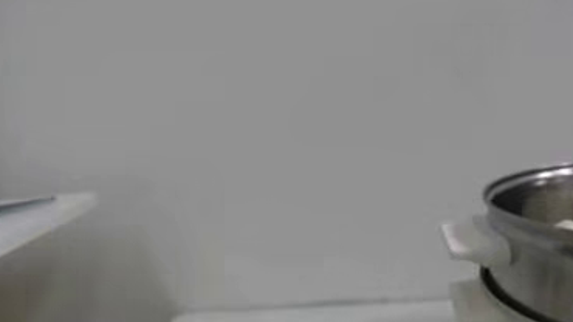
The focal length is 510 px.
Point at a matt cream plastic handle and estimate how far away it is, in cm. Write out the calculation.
Location: (473, 242)
Edge pixels: (448, 249), (503, 237)
Apparent size = √((503 - 448)² + (249 - 237)²) = 56 px
True size ≈ 4.2 cm
Depth = focal length · true size / apparent size = 510 · 4.2 / 56 = 38.2 cm
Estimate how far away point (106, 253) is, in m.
0.781
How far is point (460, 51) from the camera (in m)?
0.674
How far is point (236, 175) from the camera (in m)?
0.737
